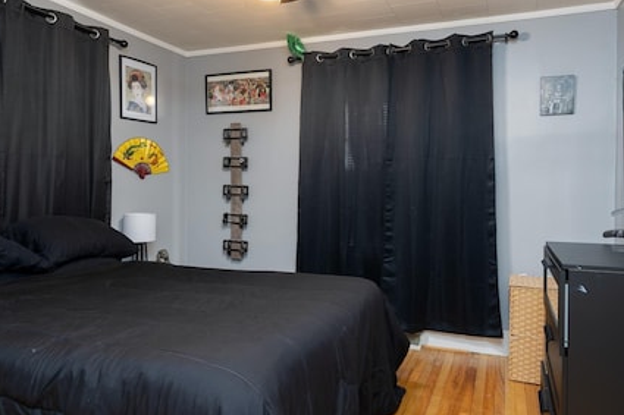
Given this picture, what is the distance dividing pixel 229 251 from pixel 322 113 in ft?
4.92

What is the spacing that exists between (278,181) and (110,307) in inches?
92.5

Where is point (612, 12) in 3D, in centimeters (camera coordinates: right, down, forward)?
(203, -131, 309)

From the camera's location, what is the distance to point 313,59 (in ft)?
12.5

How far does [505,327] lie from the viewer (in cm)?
334

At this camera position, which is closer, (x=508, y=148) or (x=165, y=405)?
(x=165, y=405)

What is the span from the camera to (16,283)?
7.48 feet

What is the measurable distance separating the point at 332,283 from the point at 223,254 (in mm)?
2147

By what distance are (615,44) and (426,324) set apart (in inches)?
92.0

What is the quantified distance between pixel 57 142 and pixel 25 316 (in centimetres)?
174

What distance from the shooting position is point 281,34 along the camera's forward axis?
383 centimetres

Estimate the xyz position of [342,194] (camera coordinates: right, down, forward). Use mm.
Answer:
(250, -104, 3706)

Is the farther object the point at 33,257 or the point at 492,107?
the point at 492,107

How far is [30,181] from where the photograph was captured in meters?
2.92

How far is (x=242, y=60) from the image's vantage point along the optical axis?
419 cm

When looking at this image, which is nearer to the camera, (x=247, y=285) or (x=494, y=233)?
(x=247, y=285)

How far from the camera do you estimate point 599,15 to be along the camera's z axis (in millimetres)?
3123

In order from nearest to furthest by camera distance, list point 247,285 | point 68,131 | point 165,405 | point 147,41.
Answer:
point 165,405, point 247,285, point 68,131, point 147,41

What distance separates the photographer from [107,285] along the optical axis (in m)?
2.30

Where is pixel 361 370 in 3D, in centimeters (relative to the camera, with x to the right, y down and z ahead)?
(22, 71, 201)

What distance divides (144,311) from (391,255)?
2164mm

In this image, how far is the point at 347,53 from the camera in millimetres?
3715

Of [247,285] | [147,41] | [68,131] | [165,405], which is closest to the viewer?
[165,405]
